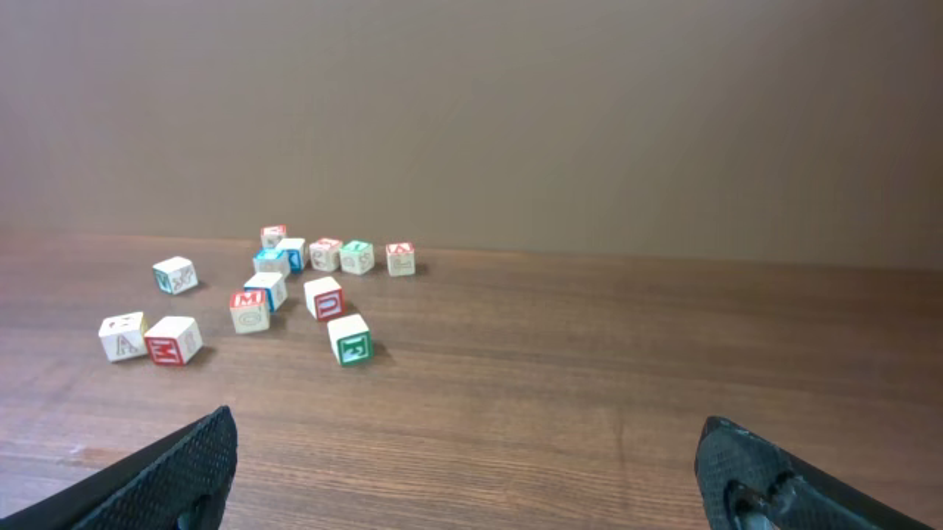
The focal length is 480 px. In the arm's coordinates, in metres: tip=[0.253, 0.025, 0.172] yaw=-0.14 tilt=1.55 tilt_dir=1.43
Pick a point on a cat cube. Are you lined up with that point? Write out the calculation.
Cat cube: at (174, 340)
Going straight down, the gripper lands: below the image
Offset right in the image ≈ -0.251 m
Offset up in the image ≈ 0.265 m
Image right, in the arm's axes = (cos(yaw), sin(yaw)) = (cos(-0.14), sin(-0.14)) = (0.990, -0.140)
Image up, in the arm's axes = (-sin(yaw), cos(yaw)) = (0.140, 0.990)
Move = offset right × image right + offset up × image up = -0.251 × (0.990, -0.140) + 0.265 × (0.140, 0.990) = (-0.211, 0.297) m
Goal = tip + move = (0.253, 0.025) + (-0.211, 0.297) = (0.042, 0.322) m
Distance to move = √((-0.211)² + 0.297²) = 0.364 m
Lined up (within 0.02 m)? 0.364 ≥ 0.02, so no
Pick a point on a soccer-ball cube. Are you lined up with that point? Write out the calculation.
Soccer-ball cube: at (321, 289)
Going straight down, the gripper lands: below the image
Offset right in the image ≈ -0.148 m
Offset up in the image ≈ 0.349 m
Image right, in the arm's axes = (cos(yaw), sin(yaw)) = (cos(-0.14), sin(-0.14)) = (0.990, -0.140)
Image up, in the arm's axes = (-sin(yaw), cos(yaw)) = (0.140, 0.990)
Move = offset right × image right + offset up × image up = -0.148 × (0.990, -0.140) + 0.349 × (0.140, 0.990) = (-0.098, 0.366) m
Goal = tip + move = (0.253, 0.025) + (-0.098, 0.366) = (0.155, 0.391) m
Distance to move = √((-0.098)² + 0.366²) = 0.379 m
Lined up (within 0.02 m)? 0.379 ≥ 0.02, so no
